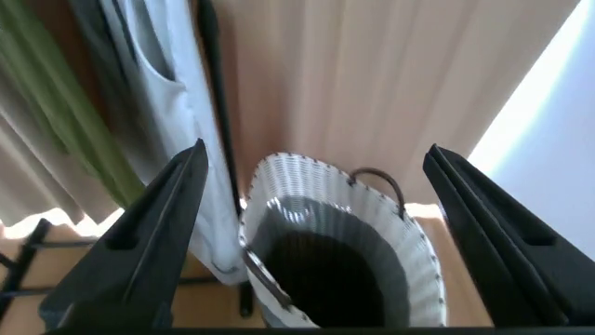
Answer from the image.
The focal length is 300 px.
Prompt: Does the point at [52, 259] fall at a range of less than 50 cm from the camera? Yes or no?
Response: no

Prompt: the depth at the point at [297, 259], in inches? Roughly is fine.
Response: It's 36 in away.

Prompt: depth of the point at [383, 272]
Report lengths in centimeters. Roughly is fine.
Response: The camera is 77 cm from the point at [383, 272].

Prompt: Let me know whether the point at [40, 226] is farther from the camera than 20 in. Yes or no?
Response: yes

